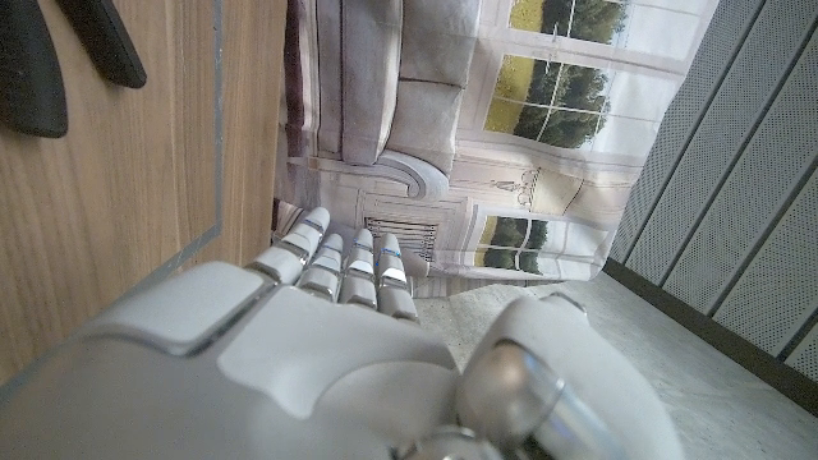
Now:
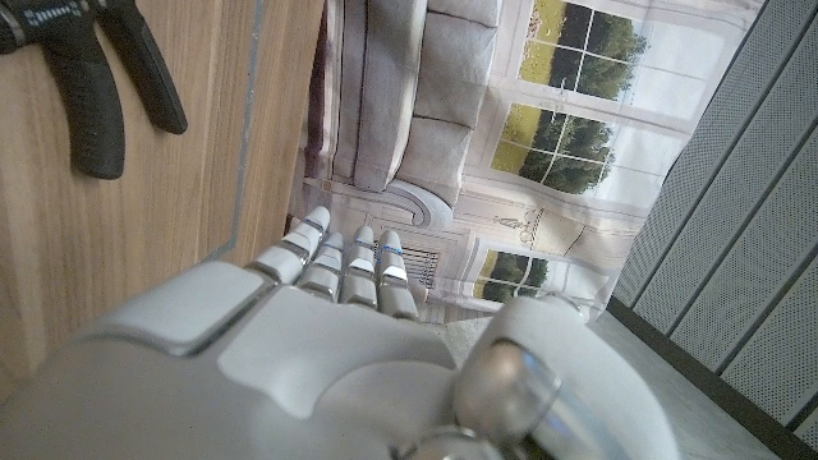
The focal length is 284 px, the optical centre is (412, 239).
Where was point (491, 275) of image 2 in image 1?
[491, 242]
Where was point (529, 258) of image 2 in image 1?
[529, 221]
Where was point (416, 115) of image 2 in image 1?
[402, 78]
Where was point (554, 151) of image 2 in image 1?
[549, 104]
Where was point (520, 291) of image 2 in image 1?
[521, 256]
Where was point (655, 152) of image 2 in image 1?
[650, 97]
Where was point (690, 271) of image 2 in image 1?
[679, 221]
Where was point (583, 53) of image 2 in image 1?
out of view
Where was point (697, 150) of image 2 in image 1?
[680, 100]
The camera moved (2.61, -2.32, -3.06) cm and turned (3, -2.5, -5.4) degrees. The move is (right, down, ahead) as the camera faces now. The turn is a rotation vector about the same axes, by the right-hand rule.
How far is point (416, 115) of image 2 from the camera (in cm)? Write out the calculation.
In image 1: (402, 78)
Lens distortion: small, but non-square pixels can throw off triangulation
Depth by eye: about 68.2 cm
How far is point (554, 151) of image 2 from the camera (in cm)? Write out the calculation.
In image 1: (549, 104)
Lens distortion: small, but non-square pixels can throw off triangulation
Depth by eye: about 65.2 cm
